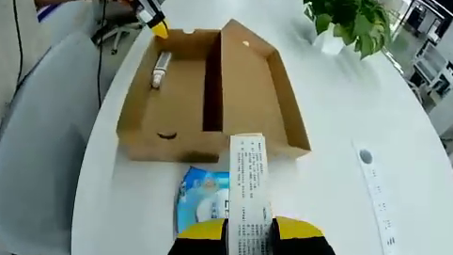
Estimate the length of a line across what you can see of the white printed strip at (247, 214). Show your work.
Physical size ≈ 2.5 cm
Edges: (229, 214), (270, 214)
Size in the image = 270 − 229 = 41 px
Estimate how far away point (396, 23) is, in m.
3.945
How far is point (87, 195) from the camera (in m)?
0.237
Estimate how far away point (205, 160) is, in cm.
31.7
